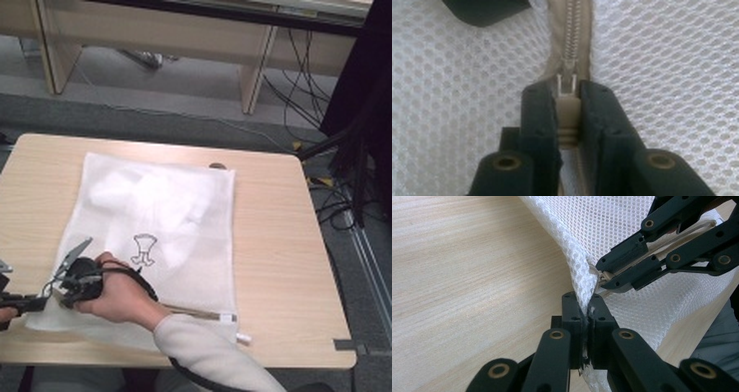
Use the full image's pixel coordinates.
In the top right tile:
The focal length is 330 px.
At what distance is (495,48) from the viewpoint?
0.128 metres

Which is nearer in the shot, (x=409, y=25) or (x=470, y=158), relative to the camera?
(x=470, y=158)

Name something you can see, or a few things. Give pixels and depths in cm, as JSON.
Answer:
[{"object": "zipper", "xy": [570, 11], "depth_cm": 11.2}]

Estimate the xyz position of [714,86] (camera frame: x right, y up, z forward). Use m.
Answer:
(0.057, 0.005, 0.133)

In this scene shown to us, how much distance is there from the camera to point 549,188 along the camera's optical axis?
2.90 inches

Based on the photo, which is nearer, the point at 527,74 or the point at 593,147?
the point at 593,147

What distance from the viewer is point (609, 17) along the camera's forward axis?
0.120 meters

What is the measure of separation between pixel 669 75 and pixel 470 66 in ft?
0.255

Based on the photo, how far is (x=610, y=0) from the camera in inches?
4.74

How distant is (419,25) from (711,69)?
0.400 feet

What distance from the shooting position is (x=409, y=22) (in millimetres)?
140

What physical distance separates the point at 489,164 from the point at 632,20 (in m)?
0.091

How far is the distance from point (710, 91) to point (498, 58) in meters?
0.082

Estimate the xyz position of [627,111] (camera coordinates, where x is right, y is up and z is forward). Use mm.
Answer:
(23, -5, 130)

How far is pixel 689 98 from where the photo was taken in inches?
5.18

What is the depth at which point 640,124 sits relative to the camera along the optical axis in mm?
129

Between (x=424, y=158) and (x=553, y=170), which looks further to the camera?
(x=424, y=158)

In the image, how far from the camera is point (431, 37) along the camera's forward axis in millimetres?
138
